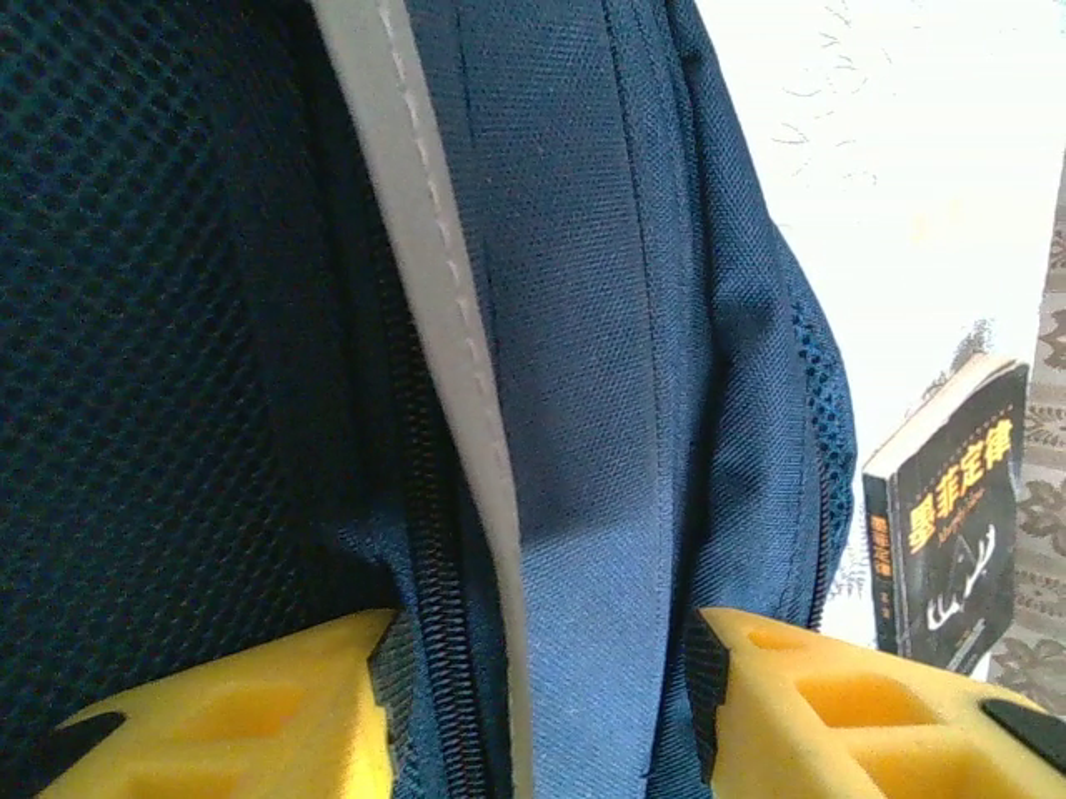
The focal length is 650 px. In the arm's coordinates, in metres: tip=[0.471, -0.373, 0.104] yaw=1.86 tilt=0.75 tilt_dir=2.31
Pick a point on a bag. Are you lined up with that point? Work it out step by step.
Bag: pixel (412, 307)
Going straight down, the gripper lands at: (517, 617)
Offset right in the image ~ -0.019 m
Offset up in the image ~ 0.047 m
Image right, in the arm's axes = (cos(yaw), sin(yaw)) = (cos(1.86), sin(1.86)) = (-0.285, 0.958)
Image up, in the arm's axes = (-sin(yaw), cos(yaw)) = (-0.958, -0.285)
Move = offset right * image right + offset up * image up = -0.019 * (-0.285, 0.958) + 0.047 * (-0.958, -0.285) = (-0.040, -0.032) m
Goal = tip + move = (0.471, -0.373) + (-0.040, -0.032) = (0.431, -0.405) m
Length of the move = sqrt((-0.040)**2 + (-0.032)**2) = 0.051 m
Lined up (within 0.02 m)? 0.051 >= 0.02, so no
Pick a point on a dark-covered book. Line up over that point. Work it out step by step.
Dark-covered book: pixel (941, 478)
Going straight down, the gripper lands at: (517, 617)
Offset right in the image ~ 0.327 m
Offset up in the image ~ -0.050 m (measured in the arm's xy plane; from this camera angle, the point appears above the landing spot)
Image right, in the arm's axes = (cos(yaw), sin(yaw)) = (cos(1.86), sin(1.86)) = (-0.285, 0.958)
Image up, in the arm's axes = (-sin(yaw), cos(yaw)) = (-0.958, -0.285)
Move = offset right * image right + offset up * image up = 0.327 * (-0.285, 0.958) + (-0.050) * (-0.958, -0.285) = (-0.045, 0.328) m
Goal = tip + move = (0.471, -0.373) + (-0.045, 0.328) = (0.426, -0.045) m
Length of the move = sqrt((-0.045)**2 + 0.328**2) = 0.331 m
Already lined up (within 0.02 m)? 0.331 >= 0.02, so no
